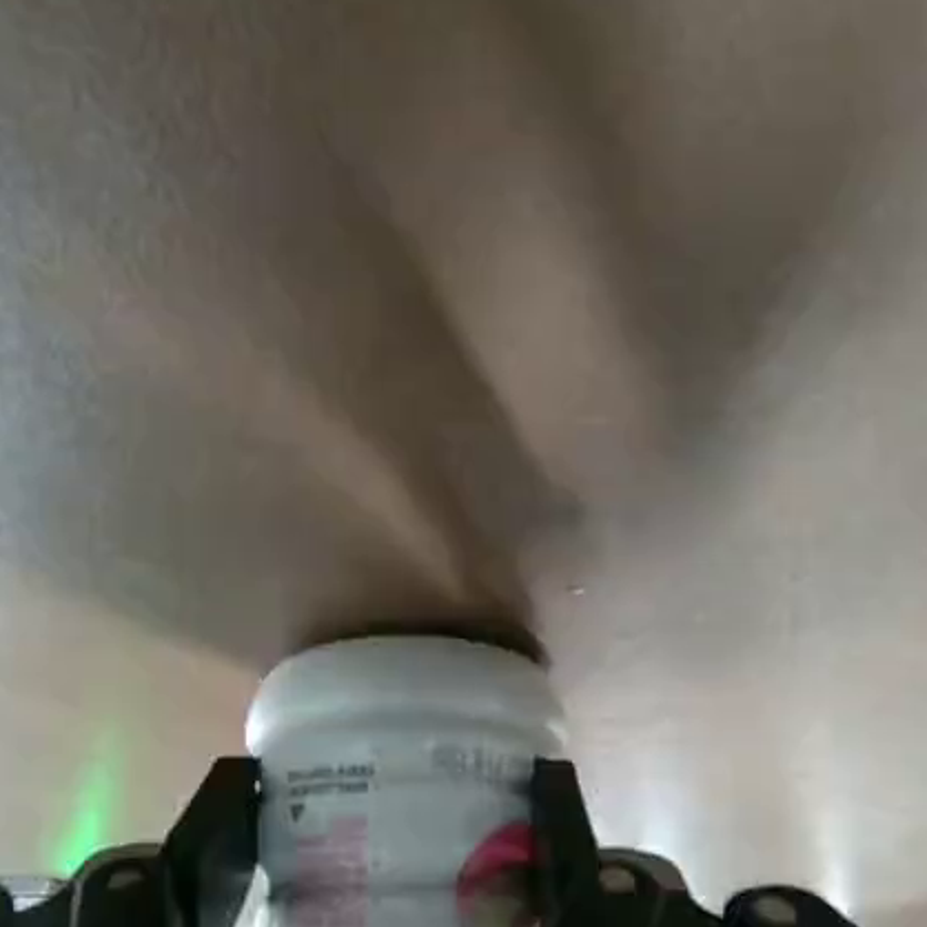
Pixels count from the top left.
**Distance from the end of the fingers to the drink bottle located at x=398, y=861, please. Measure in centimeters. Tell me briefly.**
The separation between the fingertips and the drink bottle located at x=398, y=861 measures 2.9 centimeters.

